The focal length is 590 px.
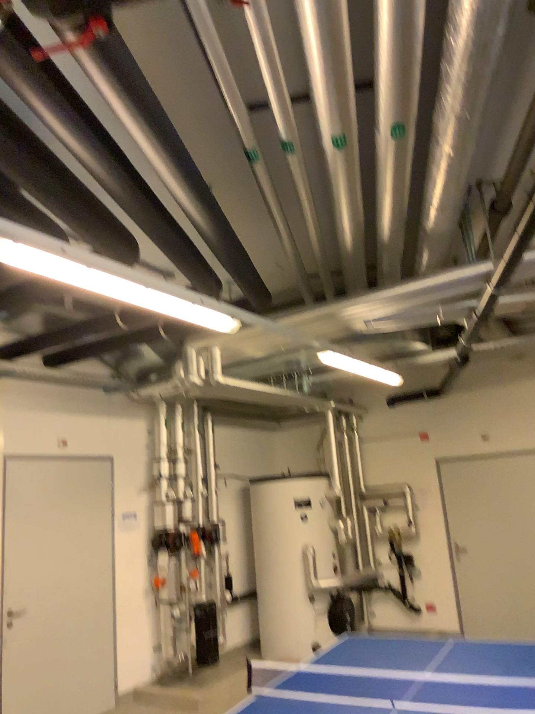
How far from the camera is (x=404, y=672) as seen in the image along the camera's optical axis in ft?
10.1

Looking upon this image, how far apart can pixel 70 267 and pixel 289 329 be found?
99.9 inches

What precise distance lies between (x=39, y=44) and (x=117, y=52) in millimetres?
251

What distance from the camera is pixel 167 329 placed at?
457 centimetres

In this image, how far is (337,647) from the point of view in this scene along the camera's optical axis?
3.80 metres

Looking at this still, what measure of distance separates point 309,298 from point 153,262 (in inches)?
71.3

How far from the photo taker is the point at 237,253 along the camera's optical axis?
11.0 ft

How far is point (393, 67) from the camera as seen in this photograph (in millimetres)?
2330

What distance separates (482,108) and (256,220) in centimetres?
157

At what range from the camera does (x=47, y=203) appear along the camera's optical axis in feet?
8.36

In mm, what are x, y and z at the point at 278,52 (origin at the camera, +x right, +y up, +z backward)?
(52, 1237, -2480)

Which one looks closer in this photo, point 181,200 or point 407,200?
point 181,200

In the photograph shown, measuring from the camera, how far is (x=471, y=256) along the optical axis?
12.8 feet

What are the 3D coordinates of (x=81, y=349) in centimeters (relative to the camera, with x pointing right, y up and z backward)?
(-154, 1, -494)

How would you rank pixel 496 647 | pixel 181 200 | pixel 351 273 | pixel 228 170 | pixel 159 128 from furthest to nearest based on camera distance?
pixel 351 273
pixel 228 170
pixel 496 647
pixel 181 200
pixel 159 128

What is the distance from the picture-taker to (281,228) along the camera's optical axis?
12.3ft

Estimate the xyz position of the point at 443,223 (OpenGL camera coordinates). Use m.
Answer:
(1.07, 0.76, -3.58)

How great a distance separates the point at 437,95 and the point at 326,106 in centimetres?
51

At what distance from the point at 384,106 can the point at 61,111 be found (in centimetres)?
133

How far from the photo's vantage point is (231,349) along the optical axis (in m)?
4.97

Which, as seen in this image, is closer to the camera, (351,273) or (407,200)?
(407,200)

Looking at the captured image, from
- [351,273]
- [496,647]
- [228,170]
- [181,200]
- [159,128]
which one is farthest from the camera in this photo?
[351,273]
